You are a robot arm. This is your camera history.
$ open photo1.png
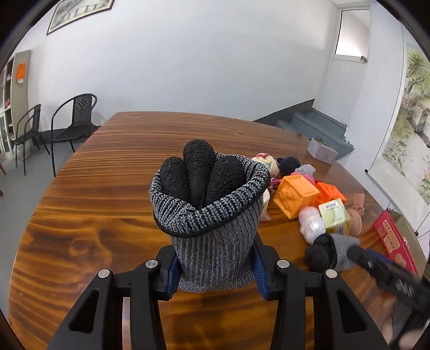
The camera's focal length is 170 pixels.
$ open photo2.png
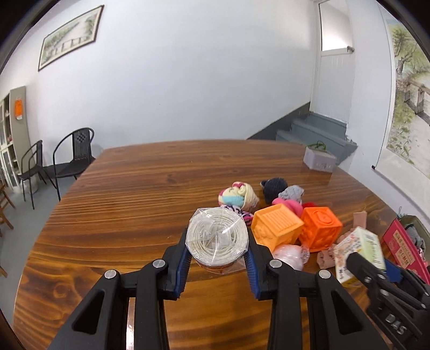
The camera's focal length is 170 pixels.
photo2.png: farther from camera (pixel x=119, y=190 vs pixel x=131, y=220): Pixel x=119, y=190.
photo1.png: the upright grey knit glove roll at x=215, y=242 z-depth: 2.8 inches.
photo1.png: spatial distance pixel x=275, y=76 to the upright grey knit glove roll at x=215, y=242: 83.4 inches.
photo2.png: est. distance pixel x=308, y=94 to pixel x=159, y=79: 72.3 inches.
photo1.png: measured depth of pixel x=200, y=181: 3.2 inches.
